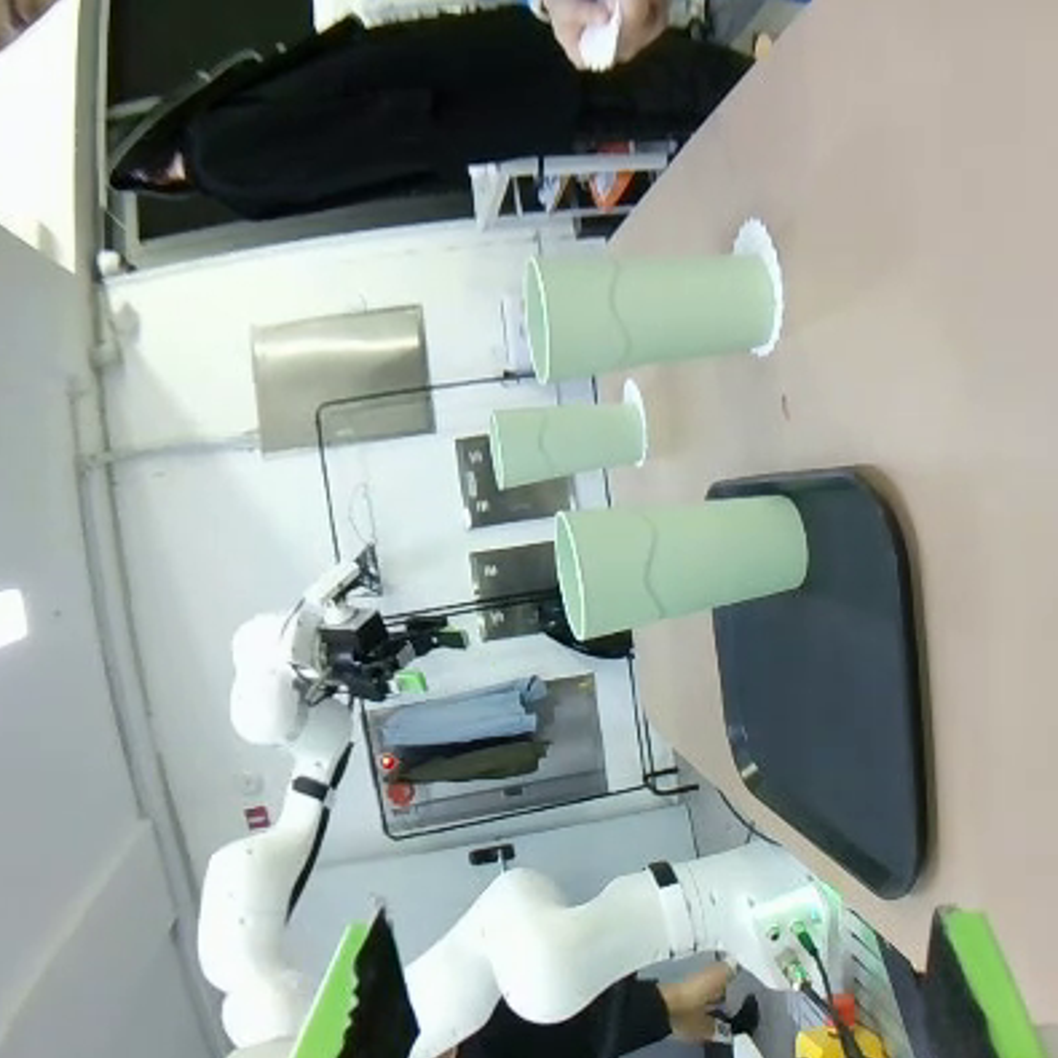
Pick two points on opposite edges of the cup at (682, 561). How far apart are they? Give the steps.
True size ≈ 6.9 cm
Opposite edges: (672, 507), (693, 612)
Size in pixels = √((693 - 672)² + (612 - 507)²) = 107 px
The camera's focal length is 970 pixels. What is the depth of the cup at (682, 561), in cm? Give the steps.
Distance = focal length · true size / size in pixels = 970 · 6.9 / 107 = 62.6 cm
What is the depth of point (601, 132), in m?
2.264
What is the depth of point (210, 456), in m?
3.945
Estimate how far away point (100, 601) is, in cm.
366.9
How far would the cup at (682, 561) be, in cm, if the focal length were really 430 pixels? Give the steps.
Distance = focal length · true size / size in pixels = 430 · 6.9 / 107 = 27.7 cm
